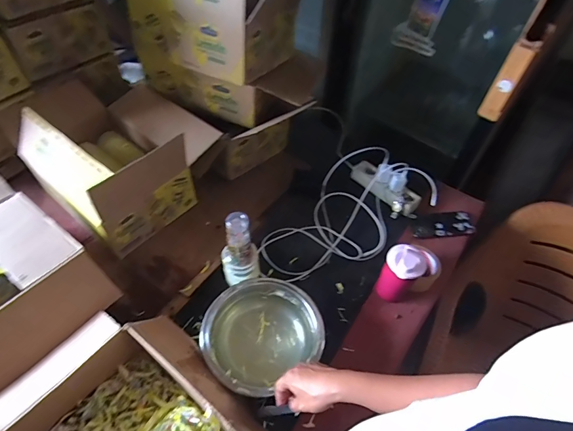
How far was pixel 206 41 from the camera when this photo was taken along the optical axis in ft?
2.688

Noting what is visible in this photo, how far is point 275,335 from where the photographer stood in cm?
74.7

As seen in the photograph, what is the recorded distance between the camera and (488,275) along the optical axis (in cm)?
113.4

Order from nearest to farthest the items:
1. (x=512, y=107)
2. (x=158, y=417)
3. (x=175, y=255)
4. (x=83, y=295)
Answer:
(x=158, y=417), (x=83, y=295), (x=175, y=255), (x=512, y=107)

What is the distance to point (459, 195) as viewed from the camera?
1020mm

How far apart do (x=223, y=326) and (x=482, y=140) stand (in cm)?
104.7

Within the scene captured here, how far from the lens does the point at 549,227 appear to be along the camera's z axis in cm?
102.7

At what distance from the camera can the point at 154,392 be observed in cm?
66.9

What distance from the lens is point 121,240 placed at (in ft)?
2.710

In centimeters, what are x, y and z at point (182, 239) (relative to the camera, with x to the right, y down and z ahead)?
(-26.0, 6.0, 92.9)

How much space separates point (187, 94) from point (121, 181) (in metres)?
0.371

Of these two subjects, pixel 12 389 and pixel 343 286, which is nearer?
pixel 12 389

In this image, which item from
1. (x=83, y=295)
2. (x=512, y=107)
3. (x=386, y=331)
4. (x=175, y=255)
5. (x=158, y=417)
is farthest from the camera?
(x=512, y=107)

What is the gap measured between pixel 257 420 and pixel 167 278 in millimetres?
355

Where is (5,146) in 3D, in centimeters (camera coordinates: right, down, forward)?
(-70.2, -17.3, 93.4)

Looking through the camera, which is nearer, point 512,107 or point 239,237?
point 239,237

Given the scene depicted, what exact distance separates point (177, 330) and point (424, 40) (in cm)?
87.5

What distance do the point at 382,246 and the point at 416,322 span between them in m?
0.188

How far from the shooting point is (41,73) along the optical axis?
37.77 inches

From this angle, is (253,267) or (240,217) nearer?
(240,217)

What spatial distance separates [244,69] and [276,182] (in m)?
0.328

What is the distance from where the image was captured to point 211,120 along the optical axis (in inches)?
41.43

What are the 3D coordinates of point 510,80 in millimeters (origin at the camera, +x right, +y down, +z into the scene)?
(491, -296, 807)
